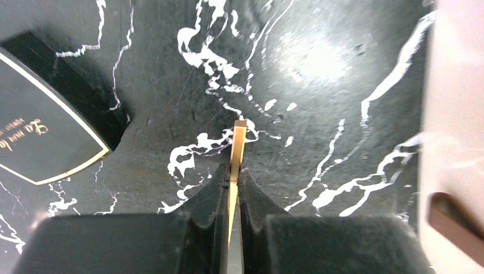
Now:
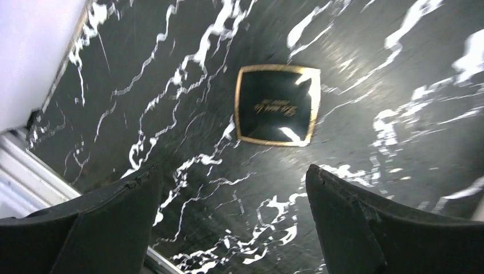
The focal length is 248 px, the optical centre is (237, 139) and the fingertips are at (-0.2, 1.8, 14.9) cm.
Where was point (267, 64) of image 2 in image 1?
out of view
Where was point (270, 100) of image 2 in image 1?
[3, 130]
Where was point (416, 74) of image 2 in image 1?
out of view
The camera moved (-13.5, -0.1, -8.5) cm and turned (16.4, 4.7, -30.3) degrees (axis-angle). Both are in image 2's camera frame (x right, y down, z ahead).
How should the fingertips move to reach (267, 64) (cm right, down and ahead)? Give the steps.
In image 1: out of view, so can't triangulate
Depth by eye ≈ 20.4 cm
Right of the camera = (x - centre x) × depth / focal length = (267 - 237) × 20.4 / 248 = 2.5 cm
Down from the camera = (y - centre y) × depth / focal length = (64 - 139) × 20.4 / 248 = -6.2 cm
From the fingertips = (right, down, depth) - fingertips = (2.5, -6.2, 20.4) - (-0.2, 1.8, 14.9) = (2.7, -8.0, 5.5) cm
If I closed now, would that point be between the fingertips? no
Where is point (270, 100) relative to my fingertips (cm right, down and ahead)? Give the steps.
In image 1: (3, 130)
Lens distortion: small
Without the rotation = (3, 130) rotated by (-16.4, -4.7, 30.3) degrees = (-6, 72)
Shift in x = -6 - 270 = -276 px
Pixels from centre = -6 - 237 = -243 px
Depth = (focal length × move right - pixels from centre × move ahead) / shift = (248 × (-13.5) - (-243) × (-8.5)) / (-276) = (-3348 - 2065.5) / (-276) = -5413.5 / (-276) = 19.6 cm
Right of the camera = (x - centre x) × depth / focal length = (270 - 237) × 19.6 / 248 = 2.6 cm
Down from the camera = (y - centre y) × depth / focal length = (100 - 139) × 19.6 / 248 = -3.1 cm
From the fingertips = (right, down, depth) - fingertips = (2.6, -3.1, 19.6) - (-0.2, 1.8, 14.9) = (2.8, -4.9, 4.7) cm
If I closed now, would that point be between the fingertips? no
